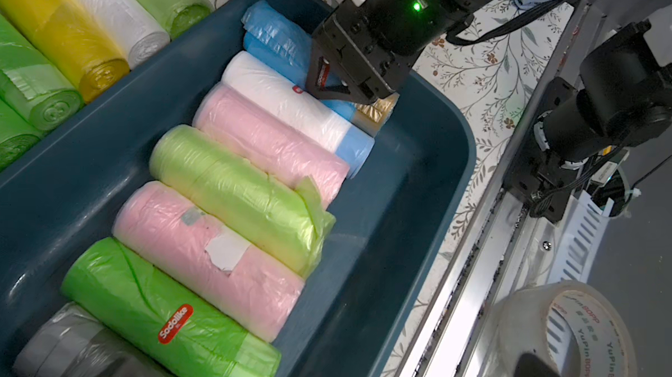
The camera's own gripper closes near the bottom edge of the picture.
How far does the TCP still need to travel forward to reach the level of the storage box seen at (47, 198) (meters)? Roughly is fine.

0.15m

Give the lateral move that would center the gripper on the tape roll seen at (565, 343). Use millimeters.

226mm right

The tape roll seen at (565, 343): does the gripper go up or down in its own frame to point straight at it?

down

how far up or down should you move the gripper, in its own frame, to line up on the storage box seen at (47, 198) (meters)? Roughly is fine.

0.05m down

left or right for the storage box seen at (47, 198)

left

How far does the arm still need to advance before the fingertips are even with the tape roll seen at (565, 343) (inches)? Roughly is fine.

7in

